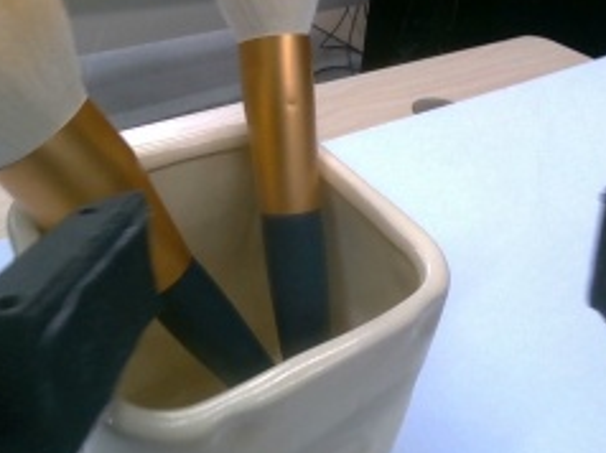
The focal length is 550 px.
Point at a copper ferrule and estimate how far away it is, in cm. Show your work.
Position in the image: (276, 57)
Edge pixels: (273, 36), (289, 213)
Apparent size = √((289 − 273)² + (213 − 36)²) = 178 px
Real size ≈ 4.5 cm
Depth = focal length × real size / apparent size = 550 × 4.5 / 178 = 13.9 cm
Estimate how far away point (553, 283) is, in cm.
27.9
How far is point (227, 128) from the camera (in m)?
0.160
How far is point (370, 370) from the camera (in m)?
0.112
